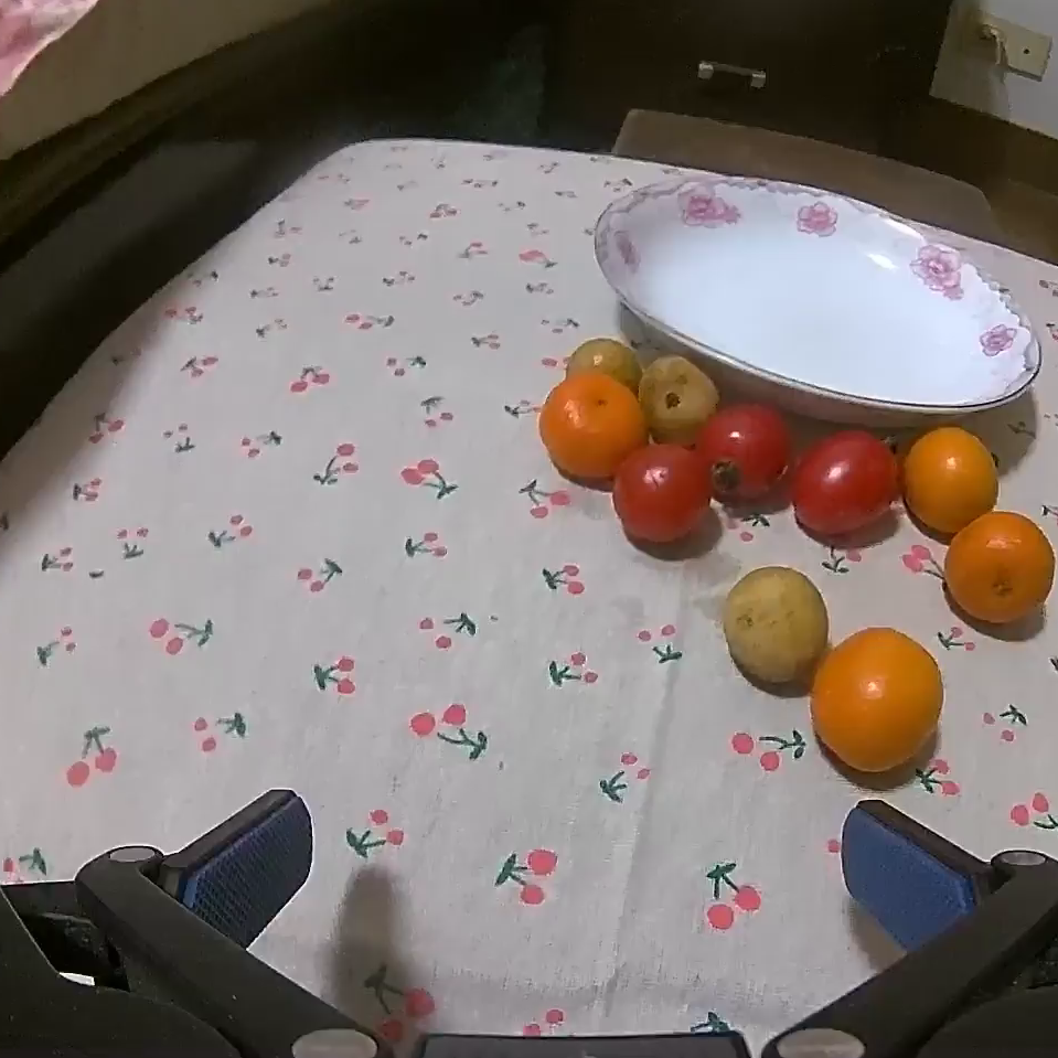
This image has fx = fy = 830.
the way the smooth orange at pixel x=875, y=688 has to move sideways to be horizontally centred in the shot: left.
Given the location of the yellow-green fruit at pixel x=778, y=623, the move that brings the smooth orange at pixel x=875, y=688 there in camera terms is 20 mm to the left, 15 mm up and 17 mm forward.
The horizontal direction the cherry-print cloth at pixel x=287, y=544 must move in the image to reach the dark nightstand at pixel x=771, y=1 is right.
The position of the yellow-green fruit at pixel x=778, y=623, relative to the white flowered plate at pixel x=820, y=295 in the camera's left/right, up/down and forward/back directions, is 56 mm to the left, 144 mm down and 133 mm back.
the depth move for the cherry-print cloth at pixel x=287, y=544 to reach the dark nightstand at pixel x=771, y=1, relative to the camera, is farther
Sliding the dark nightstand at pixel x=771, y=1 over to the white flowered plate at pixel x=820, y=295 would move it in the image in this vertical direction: down.
